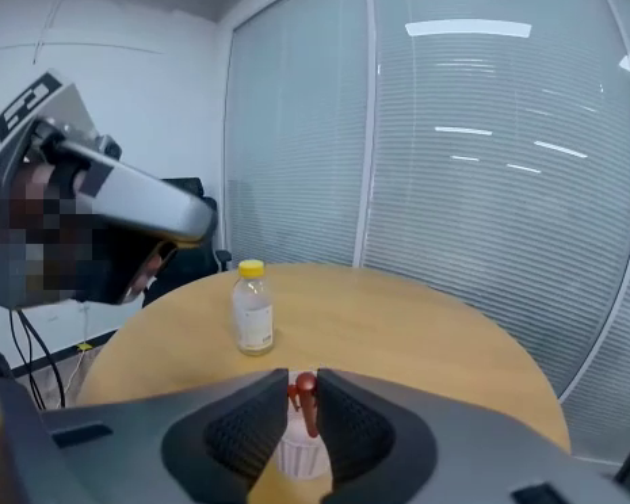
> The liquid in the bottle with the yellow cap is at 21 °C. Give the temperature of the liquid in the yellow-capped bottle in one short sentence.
The liquid in the bottle is at 21 °C.
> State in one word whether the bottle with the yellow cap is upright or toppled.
Upright
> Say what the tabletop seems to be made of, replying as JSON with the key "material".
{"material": "wood"}
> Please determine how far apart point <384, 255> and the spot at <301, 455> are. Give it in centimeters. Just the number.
81.9
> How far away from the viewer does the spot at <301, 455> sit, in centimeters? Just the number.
12.8
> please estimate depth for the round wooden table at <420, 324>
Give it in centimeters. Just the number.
49.3
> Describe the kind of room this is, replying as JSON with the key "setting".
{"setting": "office or meeting room"}
